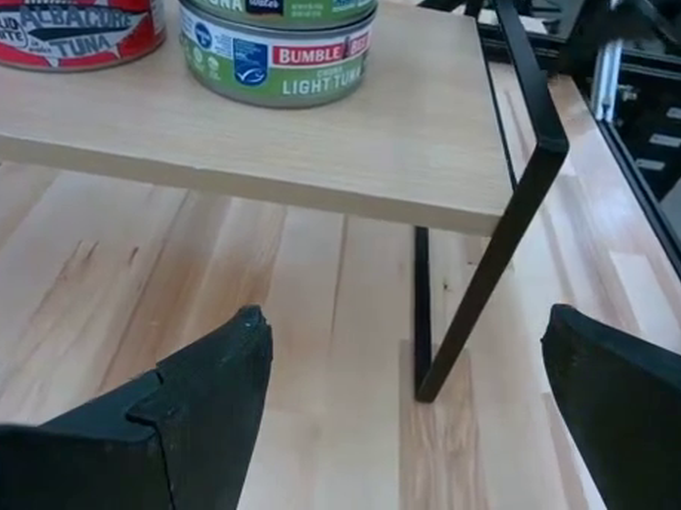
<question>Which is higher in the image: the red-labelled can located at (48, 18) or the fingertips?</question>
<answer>the red-labelled can located at (48, 18)</answer>
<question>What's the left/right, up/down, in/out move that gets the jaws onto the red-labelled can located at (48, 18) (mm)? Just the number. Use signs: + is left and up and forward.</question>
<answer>143, 78, 125</answer>
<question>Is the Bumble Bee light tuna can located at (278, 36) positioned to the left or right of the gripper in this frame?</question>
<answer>left</answer>
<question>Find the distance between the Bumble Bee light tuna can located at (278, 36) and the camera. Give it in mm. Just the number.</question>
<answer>198</answer>
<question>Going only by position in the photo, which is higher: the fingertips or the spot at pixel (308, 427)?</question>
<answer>the fingertips</answer>
